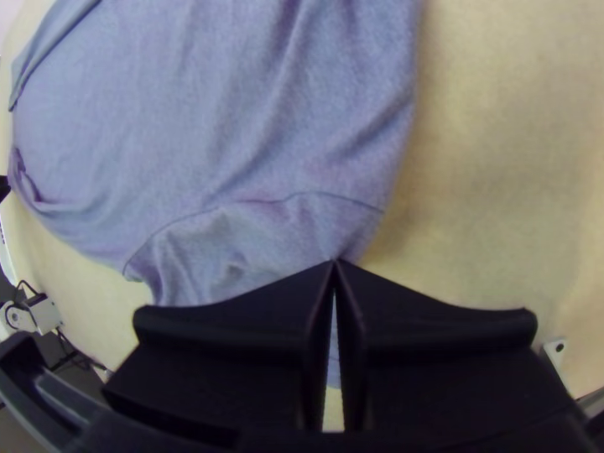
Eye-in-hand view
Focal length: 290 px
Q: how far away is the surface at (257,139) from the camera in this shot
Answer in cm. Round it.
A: 16 cm.
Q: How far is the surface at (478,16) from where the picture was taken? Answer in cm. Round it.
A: The surface at (478,16) sits about 11 cm away.
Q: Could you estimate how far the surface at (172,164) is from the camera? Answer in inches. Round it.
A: 7 in from the camera.
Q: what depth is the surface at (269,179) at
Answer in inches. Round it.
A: Close to 7 in.
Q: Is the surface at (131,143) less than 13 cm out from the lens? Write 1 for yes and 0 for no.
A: 0
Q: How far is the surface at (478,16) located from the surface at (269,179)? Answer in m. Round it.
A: ~0.16 m
